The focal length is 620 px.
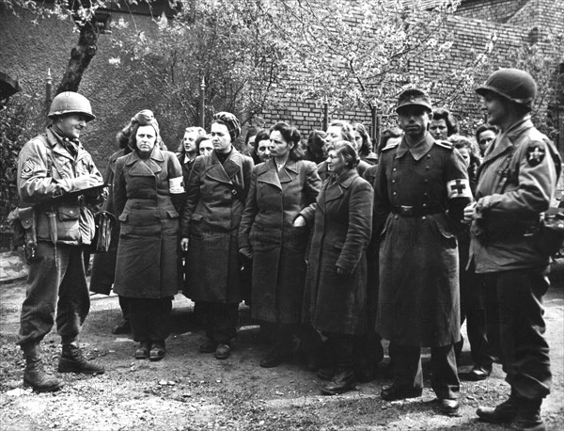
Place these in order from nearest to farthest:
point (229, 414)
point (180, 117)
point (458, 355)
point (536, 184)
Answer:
point (536, 184) < point (229, 414) < point (458, 355) < point (180, 117)

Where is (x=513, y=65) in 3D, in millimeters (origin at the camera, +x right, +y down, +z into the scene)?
(5304, -3432, 14078)

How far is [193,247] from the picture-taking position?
5680mm

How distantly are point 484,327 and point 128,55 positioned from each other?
27.4ft

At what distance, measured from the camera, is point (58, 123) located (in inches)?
193

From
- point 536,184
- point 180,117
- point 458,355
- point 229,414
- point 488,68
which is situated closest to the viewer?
point 536,184

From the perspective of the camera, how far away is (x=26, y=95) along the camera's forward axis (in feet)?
34.4

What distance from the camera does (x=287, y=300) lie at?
5.27 meters

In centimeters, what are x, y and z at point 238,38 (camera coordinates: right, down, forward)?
(-73, -296, 1026)

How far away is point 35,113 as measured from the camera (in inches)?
405

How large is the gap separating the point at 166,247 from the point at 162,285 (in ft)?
1.15

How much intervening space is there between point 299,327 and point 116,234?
225cm

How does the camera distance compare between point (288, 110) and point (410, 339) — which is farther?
point (288, 110)

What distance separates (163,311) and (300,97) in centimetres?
656

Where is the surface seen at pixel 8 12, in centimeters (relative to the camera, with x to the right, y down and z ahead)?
(-479, -355, 1078)

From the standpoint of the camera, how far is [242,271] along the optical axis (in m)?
5.74

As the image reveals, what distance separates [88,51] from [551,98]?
32.9 ft

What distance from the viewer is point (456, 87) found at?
38.1 feet

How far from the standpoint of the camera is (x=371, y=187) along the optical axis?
4730 mm

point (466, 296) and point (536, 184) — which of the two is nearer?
point (536, 184)

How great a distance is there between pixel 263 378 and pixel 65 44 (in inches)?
330

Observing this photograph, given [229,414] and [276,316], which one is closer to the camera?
[229,414]

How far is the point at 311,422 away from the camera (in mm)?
4090
